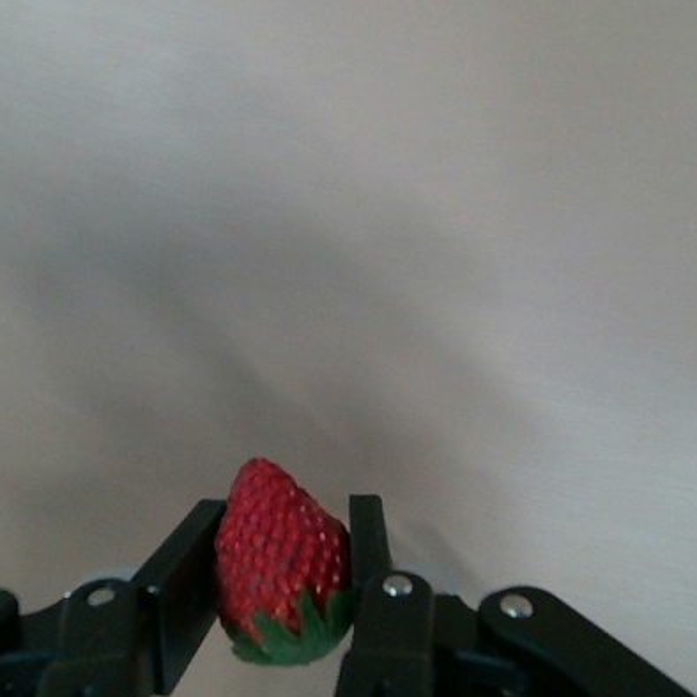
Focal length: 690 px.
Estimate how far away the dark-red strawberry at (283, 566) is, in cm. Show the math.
True size ≈ 3.8 cm
Edge pixels: (283, 471), (283, 666)
Size in pixels = 666 - 471 = 195 px
Depth = focal length × true size / size in pixels = 690 × 3.8 / 195 = 13.4 cm
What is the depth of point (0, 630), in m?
0.104
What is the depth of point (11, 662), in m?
0.102
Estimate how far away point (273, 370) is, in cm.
18.7
